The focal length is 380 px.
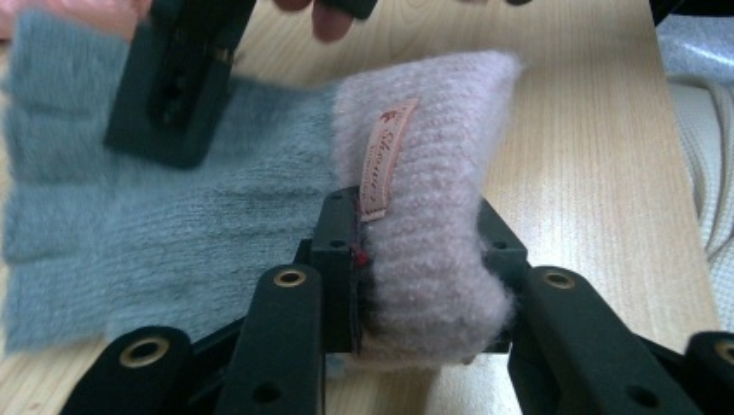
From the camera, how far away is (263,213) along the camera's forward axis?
129 millimetres

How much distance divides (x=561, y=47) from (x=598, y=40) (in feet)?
0.068

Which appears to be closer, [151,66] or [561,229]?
[151,66]

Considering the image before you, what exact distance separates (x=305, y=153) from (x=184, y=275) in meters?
0.059

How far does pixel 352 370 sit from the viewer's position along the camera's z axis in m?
0.107

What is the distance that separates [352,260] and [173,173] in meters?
0.104

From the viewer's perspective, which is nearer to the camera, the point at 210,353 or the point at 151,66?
the point at 210,353

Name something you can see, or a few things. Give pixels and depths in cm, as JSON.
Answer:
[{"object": "pale pink cuff", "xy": [433, 156], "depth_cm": 8.9}]

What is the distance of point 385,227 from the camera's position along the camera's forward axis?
8.9cm

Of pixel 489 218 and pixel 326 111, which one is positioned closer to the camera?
pixel 489 218

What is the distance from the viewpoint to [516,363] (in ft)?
0.252

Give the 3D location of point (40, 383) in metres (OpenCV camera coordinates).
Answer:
(-0.097, 0.052, 0.111)

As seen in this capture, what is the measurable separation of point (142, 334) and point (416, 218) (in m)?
0.056

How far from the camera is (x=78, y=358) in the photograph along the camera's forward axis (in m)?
0.114

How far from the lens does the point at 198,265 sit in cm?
11.7

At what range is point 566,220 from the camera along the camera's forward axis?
135mm

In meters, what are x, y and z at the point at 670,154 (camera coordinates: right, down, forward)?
(0.122, -0.021, 0.150)

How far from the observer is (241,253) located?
12.0 cm
